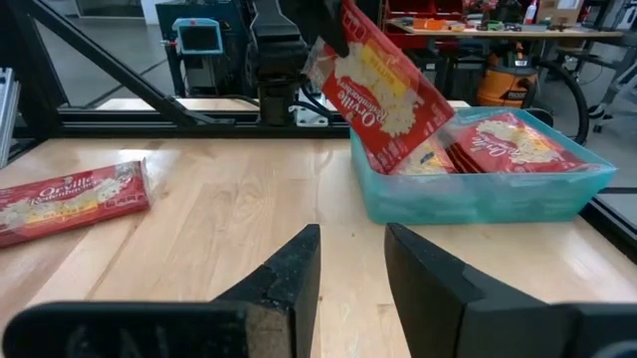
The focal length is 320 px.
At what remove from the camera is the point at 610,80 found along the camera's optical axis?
2.82 metres

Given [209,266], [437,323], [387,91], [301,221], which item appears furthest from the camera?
[301,221]

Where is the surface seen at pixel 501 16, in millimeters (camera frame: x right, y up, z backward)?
(1549, 1409, -2723)

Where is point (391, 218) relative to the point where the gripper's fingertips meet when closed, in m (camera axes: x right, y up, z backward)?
(0.064, -0.020, -0.226)

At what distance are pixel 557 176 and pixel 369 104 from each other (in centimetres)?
19.7

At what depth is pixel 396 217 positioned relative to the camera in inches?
13.14

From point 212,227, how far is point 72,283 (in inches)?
4.89

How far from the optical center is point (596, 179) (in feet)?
1.04

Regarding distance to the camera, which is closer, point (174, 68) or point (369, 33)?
point (369, 33)

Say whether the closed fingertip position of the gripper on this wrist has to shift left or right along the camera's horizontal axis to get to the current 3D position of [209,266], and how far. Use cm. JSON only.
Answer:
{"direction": "left", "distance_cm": 11.1}

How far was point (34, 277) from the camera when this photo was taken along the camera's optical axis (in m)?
0.28

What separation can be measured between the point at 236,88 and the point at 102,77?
1.70 meters

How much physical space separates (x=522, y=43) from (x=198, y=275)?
3.25 meters

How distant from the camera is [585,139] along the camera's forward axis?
2401mm

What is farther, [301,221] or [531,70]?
[531,70]

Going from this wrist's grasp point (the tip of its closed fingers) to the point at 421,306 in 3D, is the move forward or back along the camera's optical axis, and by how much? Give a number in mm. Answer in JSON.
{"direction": "back", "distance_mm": 34}

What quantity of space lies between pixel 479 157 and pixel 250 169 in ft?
0.94

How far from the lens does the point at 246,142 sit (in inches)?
19.66

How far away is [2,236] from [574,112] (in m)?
3.60

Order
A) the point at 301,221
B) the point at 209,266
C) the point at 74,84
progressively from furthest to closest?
the point at 74,84 → the point at 301,221 → the point at 209,266

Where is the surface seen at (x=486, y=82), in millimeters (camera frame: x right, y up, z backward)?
(1373, 818, -2640)

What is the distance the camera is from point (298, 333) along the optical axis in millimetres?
64

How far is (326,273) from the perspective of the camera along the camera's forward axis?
0.940 ft

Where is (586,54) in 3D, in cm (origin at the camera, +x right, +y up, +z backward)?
(261.0, 124.2, -311.5)

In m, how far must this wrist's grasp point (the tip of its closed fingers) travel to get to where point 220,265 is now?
0.22

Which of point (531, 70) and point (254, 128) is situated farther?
point (531, 70)

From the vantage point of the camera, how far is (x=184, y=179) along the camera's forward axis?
41.0 cm
